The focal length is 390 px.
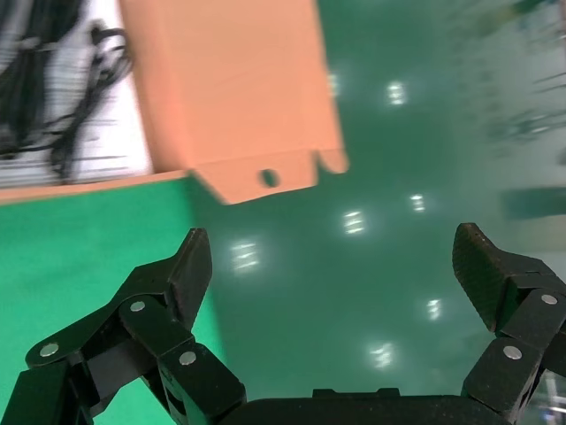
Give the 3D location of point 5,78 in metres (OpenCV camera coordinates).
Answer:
(-0.233, -0.113, 0.340)

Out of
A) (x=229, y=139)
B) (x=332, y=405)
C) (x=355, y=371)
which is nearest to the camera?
(x=332, y=405)

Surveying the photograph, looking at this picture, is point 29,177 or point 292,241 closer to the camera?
point 29,177

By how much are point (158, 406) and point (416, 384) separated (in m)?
0.596

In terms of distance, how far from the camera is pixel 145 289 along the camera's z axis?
0.109 meters

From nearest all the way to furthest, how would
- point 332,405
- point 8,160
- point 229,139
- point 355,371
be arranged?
point 332,405
point 8,160
point 229,139
point 355,371

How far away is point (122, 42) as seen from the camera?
0.417m

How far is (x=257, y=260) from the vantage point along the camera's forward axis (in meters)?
0.521

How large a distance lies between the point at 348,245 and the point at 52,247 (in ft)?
1.484

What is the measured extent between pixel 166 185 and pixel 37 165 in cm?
12.4

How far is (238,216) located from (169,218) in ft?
0.322

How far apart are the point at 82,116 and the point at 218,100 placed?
13.6 cm

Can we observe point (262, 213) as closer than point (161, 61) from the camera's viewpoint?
No

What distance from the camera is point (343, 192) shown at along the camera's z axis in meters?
0.682

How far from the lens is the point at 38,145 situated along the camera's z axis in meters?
0.351

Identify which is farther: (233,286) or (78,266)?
(233,286)

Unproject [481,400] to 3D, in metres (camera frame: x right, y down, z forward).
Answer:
(0.036, 0.034, 0.067)

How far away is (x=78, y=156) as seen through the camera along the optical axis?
0.372 m

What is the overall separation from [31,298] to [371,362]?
1.801 feet

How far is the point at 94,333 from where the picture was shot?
3.71 inches

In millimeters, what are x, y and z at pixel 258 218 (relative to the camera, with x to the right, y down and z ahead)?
(-32, 8, 532)

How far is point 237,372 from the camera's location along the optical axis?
0.477m

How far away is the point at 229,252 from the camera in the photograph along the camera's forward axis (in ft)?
1.605
